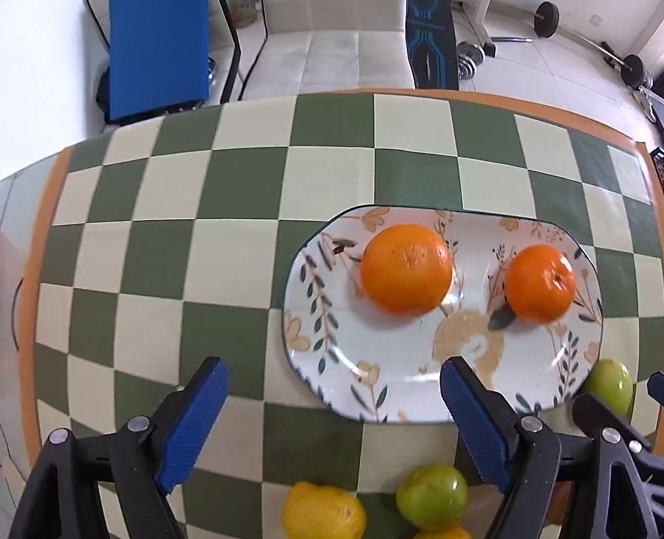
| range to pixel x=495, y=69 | 117 cm |
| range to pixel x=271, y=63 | 68 cm |
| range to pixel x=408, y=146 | 27 cm |
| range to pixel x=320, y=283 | 23 cm |
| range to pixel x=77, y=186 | 29 cm |
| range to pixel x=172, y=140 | 29 cm |
